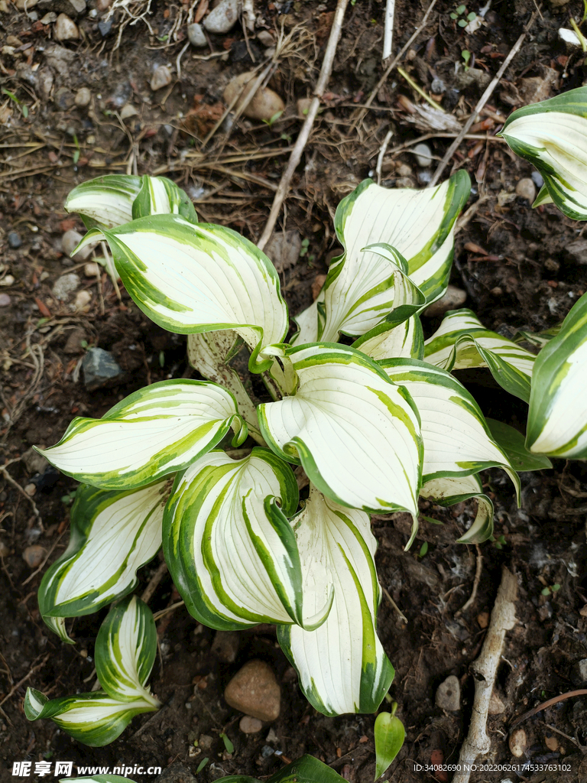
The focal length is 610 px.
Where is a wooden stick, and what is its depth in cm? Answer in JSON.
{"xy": [481, 104], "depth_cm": 48.4}
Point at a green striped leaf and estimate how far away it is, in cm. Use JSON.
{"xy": [351, 618], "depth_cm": 35.3}
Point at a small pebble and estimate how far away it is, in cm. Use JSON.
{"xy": [258, 101], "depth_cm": 51.3}
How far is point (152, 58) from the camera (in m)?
0.531
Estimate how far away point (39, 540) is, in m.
0.476
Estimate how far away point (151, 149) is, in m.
0.525
